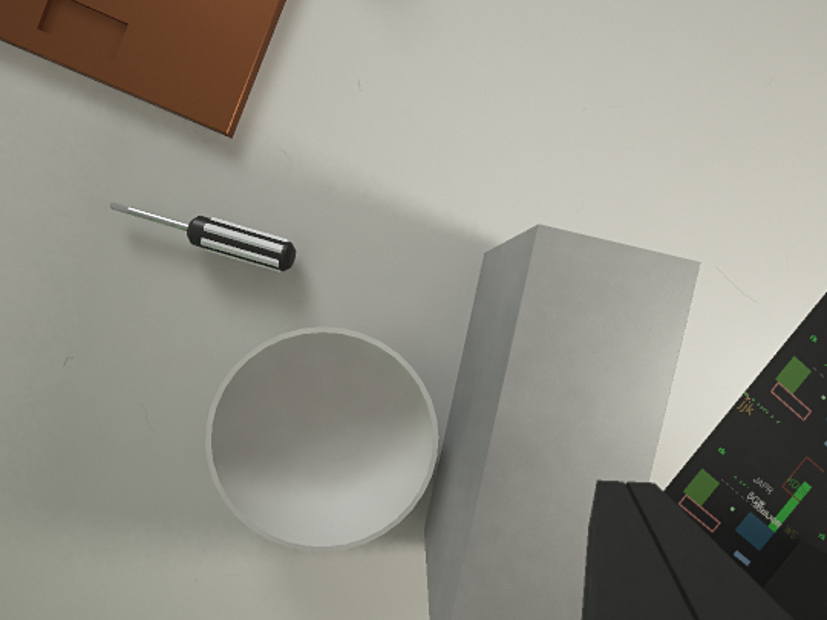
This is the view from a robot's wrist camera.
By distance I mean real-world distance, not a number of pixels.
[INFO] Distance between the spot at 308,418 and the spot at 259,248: 107 millimeters
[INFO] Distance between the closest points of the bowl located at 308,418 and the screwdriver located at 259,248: 42 millimeters
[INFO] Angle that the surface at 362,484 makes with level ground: 38°
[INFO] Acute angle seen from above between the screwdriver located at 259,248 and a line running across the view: 16°
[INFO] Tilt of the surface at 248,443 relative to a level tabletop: 48°
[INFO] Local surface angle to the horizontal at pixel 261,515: 74°
